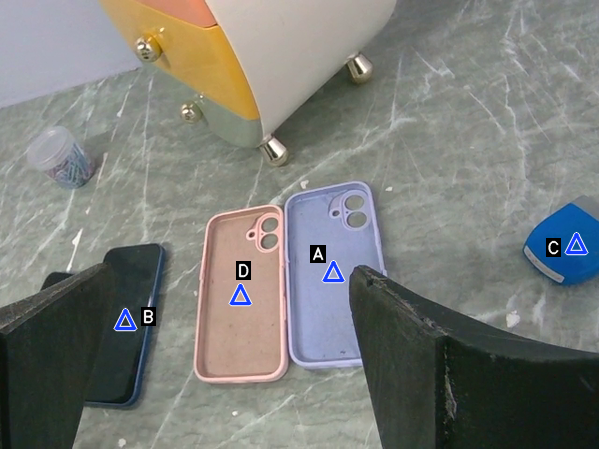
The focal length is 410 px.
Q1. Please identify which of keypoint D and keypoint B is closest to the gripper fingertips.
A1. Keypoint D

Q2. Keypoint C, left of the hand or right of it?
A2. Right

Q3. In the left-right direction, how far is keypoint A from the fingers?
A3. 74 millimeters right

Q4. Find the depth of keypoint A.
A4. ~324 millimeters

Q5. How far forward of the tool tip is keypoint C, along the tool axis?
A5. ~73 millimeters

